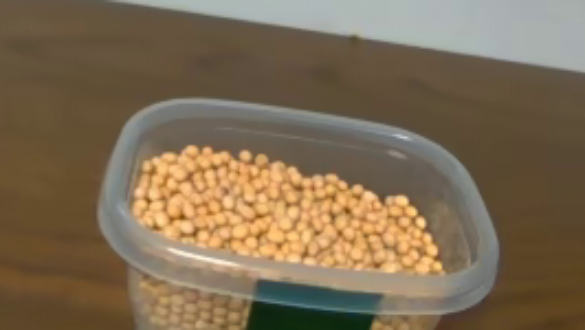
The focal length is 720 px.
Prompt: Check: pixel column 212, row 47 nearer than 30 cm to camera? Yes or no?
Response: No.

